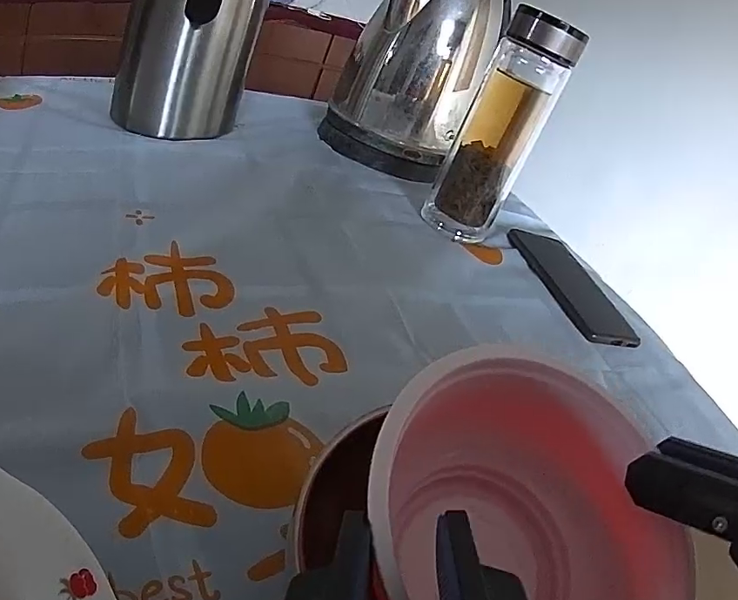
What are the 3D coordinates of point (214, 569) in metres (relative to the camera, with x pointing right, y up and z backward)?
(-0.057, -0.094, -0.168)

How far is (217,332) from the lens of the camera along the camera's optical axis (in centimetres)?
27.2

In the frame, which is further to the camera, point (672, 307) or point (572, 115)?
point (572, 115)

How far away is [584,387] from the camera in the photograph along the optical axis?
0.167m

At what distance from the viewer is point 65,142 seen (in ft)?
1.311

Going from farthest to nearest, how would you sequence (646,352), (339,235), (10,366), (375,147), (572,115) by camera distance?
(572,115), (375,147), (646,352), (339,235), (10,366)

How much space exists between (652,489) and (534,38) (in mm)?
364

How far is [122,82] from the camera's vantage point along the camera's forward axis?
0.442 m

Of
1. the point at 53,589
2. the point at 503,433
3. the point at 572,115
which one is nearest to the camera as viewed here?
the point at 53,589

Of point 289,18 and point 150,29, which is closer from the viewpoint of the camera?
point 150,29

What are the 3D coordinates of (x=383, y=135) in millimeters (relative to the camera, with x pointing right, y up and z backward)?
(13, 173, -544)

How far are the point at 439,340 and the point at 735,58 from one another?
1680 millimetres

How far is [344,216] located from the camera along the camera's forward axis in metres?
0.432

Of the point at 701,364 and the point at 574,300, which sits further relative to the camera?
the point at 701,364

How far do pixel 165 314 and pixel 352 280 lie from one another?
0.130 m

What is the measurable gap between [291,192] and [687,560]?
390 millimetres

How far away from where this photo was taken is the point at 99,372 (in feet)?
0.733

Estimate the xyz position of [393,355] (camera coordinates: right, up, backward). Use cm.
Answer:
(1.4, -3.2, -30.5)

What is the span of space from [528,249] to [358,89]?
0.805 feet

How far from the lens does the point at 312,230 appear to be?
0.396 m

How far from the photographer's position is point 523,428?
176 millimetres

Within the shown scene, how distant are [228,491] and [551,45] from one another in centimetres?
39.1

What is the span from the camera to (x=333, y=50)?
2063 millimetres
